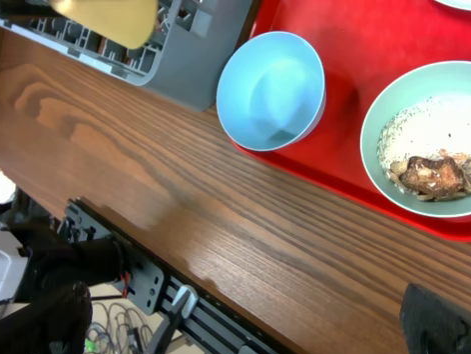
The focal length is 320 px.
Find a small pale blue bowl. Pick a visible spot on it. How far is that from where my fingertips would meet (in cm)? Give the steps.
Where the fingertips would meet: at (244, 298), depth: about 9.5 cm
Small pale blue bowl: at (271, 88), depth: about 36.7 cm
Forward = object depth - fingertip depth = 36.7 - 9.5 = 27.2 cm
Right of the fingertips: about 3.0 cm
Down from the fingertips: about -13.7 cm
Distance = sqrt(forward^2 + right^2 + down^2) = sqrt(27.2^2 + 3.0^2 + (-13.7)^2) = 30.6 cm
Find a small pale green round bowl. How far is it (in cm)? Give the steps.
Location: (469, 78)
Edge pixels: (452, 61), (452, 216)
Size in pixels = 216 - 61 = 155 px
True size: about 11.9 cm
Depth = focal length * true size / size in pixels = 320 * 11.9 / 155 = 24.6 cm
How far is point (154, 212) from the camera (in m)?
0.461
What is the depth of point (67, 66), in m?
0.580
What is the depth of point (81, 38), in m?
0.526
